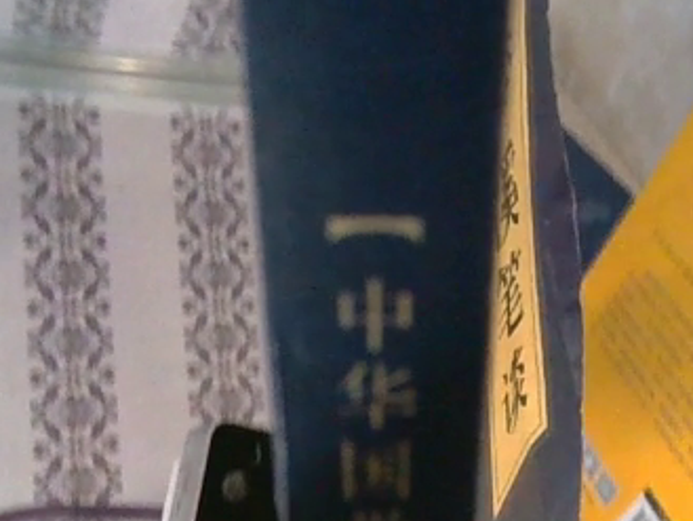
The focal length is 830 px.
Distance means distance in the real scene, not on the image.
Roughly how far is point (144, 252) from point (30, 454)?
8.00 inches

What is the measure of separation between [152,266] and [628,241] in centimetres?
50.3

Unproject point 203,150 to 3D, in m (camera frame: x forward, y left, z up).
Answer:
(0.819, 0.137, 0.104)

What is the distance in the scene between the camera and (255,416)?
0.77 metres

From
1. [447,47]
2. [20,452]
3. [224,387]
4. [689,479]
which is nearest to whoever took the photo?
[447,47]

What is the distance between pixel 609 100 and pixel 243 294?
467mm

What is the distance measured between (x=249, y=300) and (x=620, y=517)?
0.49m

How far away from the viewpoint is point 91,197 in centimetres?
76.2

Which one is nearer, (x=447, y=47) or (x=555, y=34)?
(x=447, y=47)

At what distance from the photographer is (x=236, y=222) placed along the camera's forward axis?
0.81 metres

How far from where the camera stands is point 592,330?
38.3cm

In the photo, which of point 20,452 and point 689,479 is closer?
point 689,479

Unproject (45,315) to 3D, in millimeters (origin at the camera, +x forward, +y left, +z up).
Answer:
(719, 257, -48)

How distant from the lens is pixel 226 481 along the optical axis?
253 mm

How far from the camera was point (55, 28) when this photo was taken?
73.2 cm

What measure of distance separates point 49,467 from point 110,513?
6.4 centimetres

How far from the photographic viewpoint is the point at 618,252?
14.58 inches

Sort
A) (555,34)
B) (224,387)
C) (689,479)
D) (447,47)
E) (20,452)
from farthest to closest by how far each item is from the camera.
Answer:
(224,387) > (20,452) > (555,34) > (689,479) > (447,47)

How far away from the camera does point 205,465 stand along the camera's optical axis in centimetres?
25.3

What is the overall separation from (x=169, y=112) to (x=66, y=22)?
0.416 feet

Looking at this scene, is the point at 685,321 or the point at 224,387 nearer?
the point at 685,321

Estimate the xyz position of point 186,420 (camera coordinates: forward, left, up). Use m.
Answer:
(0.742, 0.143, -0.144)

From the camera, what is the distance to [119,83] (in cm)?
78.4
